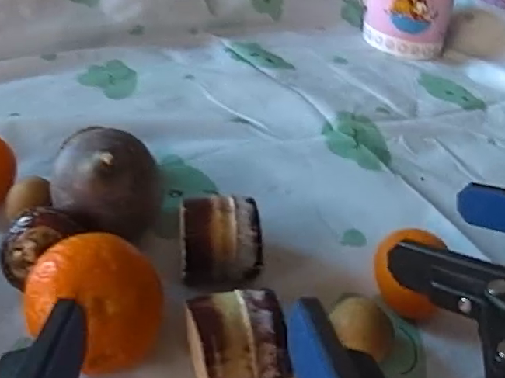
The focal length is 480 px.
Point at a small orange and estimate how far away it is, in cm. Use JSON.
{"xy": [102, 273], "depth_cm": 13.8}
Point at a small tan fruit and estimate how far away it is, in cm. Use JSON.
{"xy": [361, 325], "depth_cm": 14.4}
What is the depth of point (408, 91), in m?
0.34
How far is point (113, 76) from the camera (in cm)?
34.1
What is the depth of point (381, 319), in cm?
14.6
